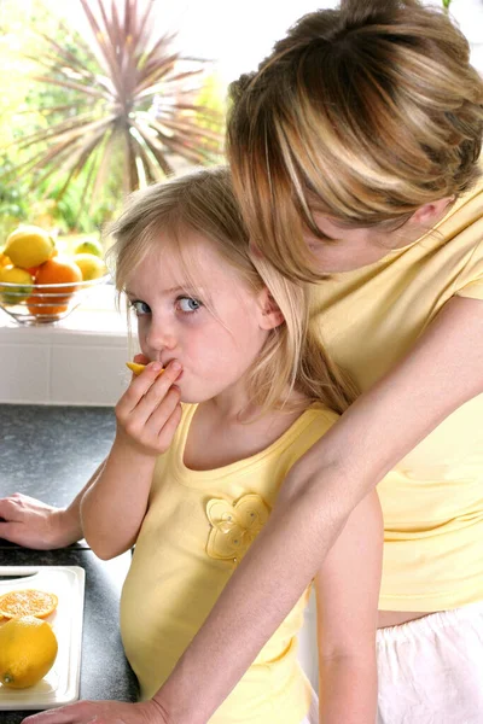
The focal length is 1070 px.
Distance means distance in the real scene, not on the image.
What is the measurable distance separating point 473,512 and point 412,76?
57 centimetres

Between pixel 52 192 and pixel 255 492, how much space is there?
1.46m

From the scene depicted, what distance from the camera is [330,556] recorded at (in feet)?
3.66

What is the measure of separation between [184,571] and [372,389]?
31cm

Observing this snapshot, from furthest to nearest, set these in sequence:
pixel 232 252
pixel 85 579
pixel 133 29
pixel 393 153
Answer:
pixel 133 29 → pixel 85 579 → pixel 232 252 → pixel 393 153

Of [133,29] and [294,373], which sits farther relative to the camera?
[133,29]

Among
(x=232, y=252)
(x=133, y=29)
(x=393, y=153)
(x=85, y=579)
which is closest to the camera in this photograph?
(x=393, y=153)

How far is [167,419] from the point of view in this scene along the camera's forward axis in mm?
1215

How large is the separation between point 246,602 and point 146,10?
171 cm

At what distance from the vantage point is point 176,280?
3.87 ft

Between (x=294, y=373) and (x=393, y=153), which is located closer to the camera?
(x=393, y=153)

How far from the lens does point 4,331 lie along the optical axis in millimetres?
2227

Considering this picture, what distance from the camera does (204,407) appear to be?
1.35m

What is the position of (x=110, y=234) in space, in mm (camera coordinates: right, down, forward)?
(-161, -157, 1312)

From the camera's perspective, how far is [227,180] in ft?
4.15

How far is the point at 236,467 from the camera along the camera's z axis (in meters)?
1.22

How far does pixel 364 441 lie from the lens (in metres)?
1.06

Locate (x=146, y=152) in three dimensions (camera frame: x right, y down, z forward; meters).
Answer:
(-0.22, -0.48, 2.46)

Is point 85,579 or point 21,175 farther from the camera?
point 21,175

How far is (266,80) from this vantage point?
1023mm

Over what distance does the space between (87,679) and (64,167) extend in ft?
4.92

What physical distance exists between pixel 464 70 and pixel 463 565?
60 cm

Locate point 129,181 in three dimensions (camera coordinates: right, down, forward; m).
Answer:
(-0.26, -0.42, 2.48)
